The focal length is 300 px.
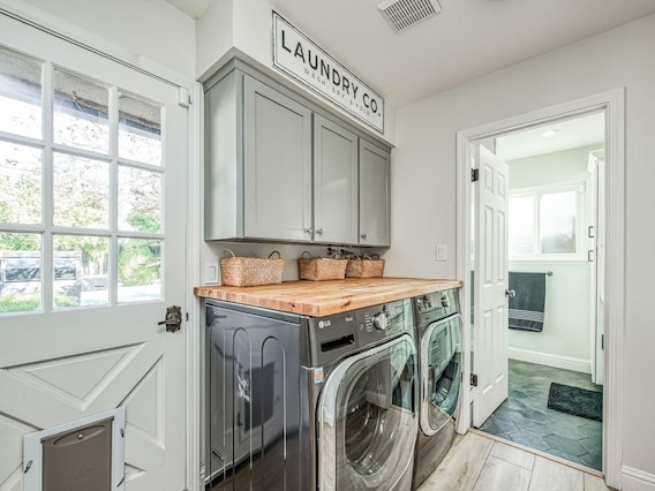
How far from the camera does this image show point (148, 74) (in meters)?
1.45

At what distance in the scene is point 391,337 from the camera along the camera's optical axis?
4.44 feet

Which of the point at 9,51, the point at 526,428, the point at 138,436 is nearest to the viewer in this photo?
the point at 9,51

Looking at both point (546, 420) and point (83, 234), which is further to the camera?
point (546, 420)

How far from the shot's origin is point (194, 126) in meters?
1.61

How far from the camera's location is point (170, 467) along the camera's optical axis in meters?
1.49

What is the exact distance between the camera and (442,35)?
5.49 ft

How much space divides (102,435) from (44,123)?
1283 millimetres

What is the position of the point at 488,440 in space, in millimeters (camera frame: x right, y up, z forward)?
(1065, -1293, 1978)

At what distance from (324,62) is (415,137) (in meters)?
0.96

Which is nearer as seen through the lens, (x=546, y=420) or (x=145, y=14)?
(x=145, y=14)

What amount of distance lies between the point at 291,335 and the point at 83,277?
3.02 ft

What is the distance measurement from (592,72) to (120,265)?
2.67m

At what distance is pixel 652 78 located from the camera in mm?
1525

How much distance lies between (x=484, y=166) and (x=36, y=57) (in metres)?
2.51

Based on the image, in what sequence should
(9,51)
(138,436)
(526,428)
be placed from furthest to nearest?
(526,428) > (138,436) > (9,51)

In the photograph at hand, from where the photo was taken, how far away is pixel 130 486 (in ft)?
4.46

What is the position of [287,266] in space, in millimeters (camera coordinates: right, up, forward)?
(-269, -146, 2058)

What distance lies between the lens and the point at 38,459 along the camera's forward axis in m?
1.15

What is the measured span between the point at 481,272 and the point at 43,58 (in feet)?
8.42

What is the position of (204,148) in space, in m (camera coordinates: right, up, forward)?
(-0.67, 0.53, 1.65)

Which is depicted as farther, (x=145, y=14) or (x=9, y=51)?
(x=145, y=14)

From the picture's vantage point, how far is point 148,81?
145 cm
